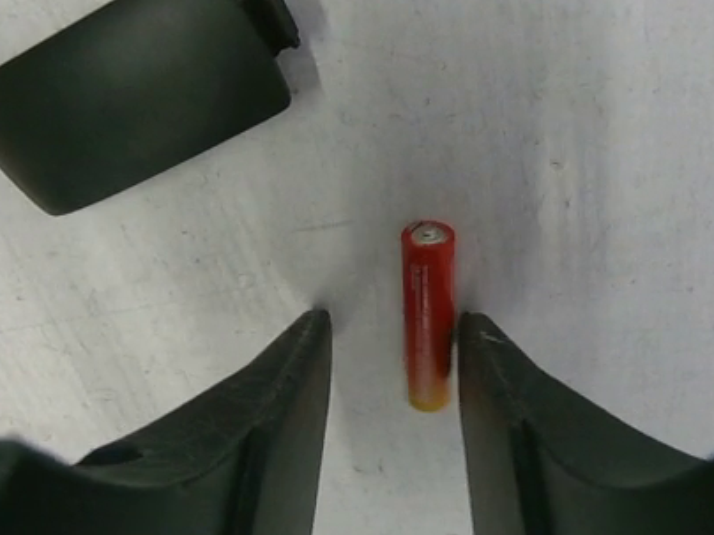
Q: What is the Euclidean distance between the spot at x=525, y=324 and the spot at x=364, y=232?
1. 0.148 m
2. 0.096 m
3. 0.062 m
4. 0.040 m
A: 4.
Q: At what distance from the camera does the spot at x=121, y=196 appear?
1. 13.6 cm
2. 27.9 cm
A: 1.
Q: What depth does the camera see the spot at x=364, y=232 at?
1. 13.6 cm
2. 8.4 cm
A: 1.
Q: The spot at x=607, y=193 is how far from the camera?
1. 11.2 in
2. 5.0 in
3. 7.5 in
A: 2.
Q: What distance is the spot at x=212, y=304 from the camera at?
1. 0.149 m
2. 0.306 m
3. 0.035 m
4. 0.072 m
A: 1.
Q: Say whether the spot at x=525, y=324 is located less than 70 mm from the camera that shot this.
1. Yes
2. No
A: 2.
